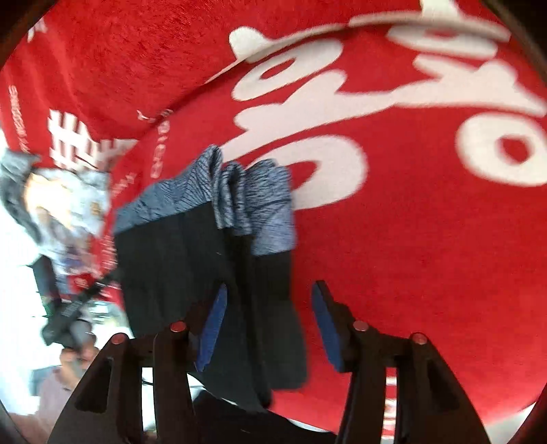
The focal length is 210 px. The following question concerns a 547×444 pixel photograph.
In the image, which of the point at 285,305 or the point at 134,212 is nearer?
the point at 285,305

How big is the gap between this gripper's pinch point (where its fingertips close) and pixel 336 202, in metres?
0.076

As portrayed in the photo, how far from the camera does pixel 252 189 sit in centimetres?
13.2

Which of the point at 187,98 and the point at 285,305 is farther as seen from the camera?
the point at 187,98

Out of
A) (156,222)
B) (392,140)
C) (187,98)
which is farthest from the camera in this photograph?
(187,98)

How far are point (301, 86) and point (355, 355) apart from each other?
21.0 centimetres

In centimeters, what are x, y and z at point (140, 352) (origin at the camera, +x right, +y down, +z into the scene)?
(-5.3, 4.8, 6.3)

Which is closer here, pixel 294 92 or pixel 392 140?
pixel 392 140

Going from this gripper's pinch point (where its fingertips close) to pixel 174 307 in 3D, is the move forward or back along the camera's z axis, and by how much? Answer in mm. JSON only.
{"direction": "forward", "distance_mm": 31}

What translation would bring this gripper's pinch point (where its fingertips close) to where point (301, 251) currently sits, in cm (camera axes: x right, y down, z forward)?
(2.2, -2.4, 2.4)

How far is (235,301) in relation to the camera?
0.118 m

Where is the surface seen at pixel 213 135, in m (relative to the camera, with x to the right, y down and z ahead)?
(-0.067, -0.120, 0.225)

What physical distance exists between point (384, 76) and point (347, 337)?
190mm

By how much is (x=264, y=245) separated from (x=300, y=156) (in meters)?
0.082

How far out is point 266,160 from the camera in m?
0.137

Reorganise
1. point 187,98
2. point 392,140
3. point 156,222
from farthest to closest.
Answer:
1. point 187,98
2. point 156,222
3. point 392,140

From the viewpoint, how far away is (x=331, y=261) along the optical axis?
0.458ft

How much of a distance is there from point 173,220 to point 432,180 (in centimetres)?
18.4

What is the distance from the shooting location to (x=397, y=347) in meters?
0.064

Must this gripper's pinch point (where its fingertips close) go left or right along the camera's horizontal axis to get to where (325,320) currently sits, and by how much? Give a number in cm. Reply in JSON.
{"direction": "right", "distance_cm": 2.5}

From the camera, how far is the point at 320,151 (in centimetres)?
14.9

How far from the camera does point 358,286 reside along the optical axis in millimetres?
127

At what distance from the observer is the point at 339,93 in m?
0.140

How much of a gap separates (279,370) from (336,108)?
0.204m

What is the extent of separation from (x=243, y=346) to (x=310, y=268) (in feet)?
0.236

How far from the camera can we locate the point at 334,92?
0.142 metres

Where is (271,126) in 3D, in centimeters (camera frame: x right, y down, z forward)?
(0.2, -10.2, 17.7)
